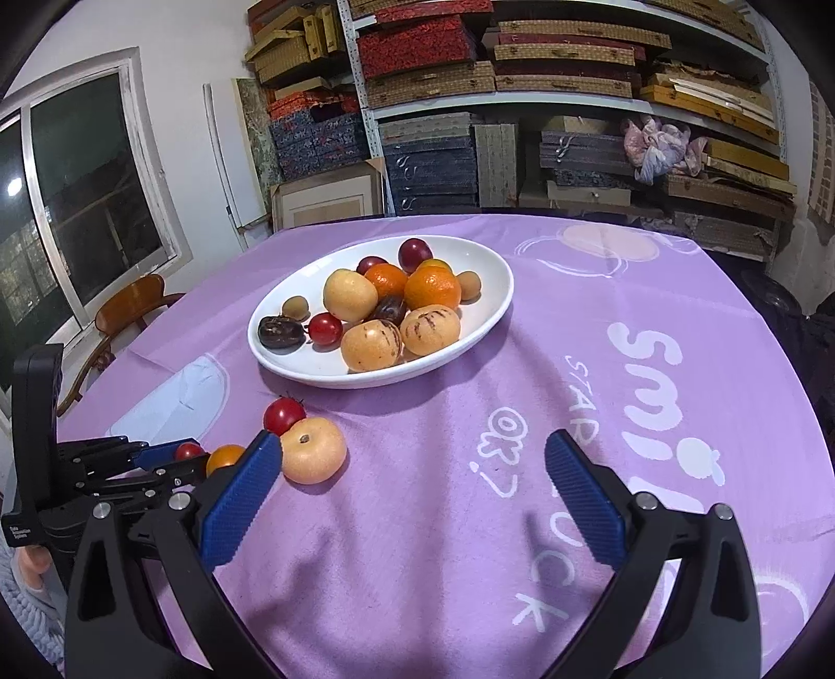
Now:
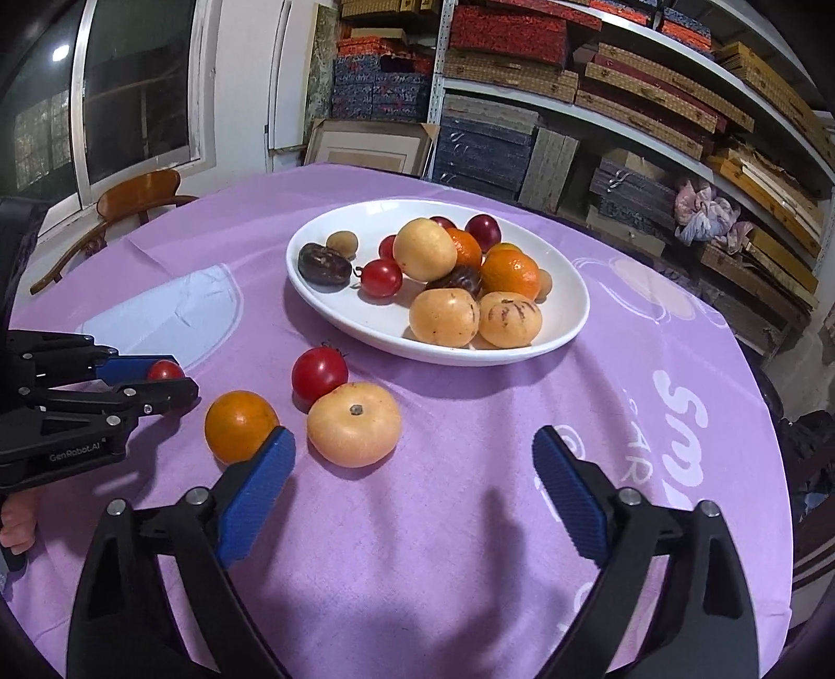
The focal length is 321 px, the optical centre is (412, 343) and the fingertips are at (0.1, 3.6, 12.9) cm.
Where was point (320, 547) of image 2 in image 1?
[297, 550]
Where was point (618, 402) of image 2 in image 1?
[555, 370]
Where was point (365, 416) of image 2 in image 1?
[311, 442]
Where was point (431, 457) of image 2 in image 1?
[379, 464]
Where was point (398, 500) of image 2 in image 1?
[353, 503]
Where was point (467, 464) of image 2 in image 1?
[410, 463]
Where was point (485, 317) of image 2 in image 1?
[403, 336]
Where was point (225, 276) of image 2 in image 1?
[211, 362]
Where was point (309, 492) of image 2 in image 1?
[286, 509]
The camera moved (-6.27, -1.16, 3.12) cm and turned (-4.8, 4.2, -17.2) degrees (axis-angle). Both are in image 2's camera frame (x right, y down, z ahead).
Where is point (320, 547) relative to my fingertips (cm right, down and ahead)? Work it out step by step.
Match in image 1: (297, 550)
Lens distortion: too large to triangulate
Estimated depth ≈ 11.7 cm
Right of the camera ≈ -4.1 cm
Down from the camera ≈ 9.0 cm
From the fingertips = (right, down, depth) - fingertips = (-4.1, 9.0, 11.7) - (0.1, 3.6, 12.9) = (-4.2, 5.4, -1.2) cm
Between the fingers? no
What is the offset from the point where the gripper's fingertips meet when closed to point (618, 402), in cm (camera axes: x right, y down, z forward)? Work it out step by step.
Match in image 1: (555, 370)
Lens distortion: too large to triangulate
Estimated depth ≈ 18.2 cm
Right of the camera ≈ 13.9 cm
Down from the camera ≈ 4.0 cm
From the fingertips = (right, down, depth) - fingertips = (13.9, 4.0, 18.2) - (0.1, 3.6, 12.9) = (13.8, 0.4, 5.3) cm
Between the fingers? no
